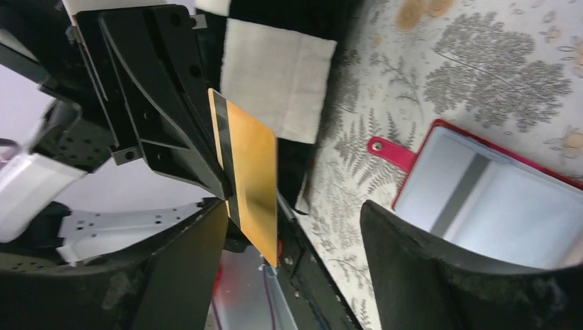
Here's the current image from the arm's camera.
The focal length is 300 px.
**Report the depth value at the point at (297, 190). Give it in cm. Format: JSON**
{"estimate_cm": 46.8}

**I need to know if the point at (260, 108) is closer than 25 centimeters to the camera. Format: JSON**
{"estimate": false}

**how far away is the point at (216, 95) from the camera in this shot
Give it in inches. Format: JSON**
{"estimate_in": 5.4}

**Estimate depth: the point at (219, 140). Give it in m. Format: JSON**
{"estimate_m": 0.154}

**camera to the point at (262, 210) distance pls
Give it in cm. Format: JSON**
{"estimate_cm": 14.8}

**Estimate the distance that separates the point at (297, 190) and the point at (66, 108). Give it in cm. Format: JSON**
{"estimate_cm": 30.5}

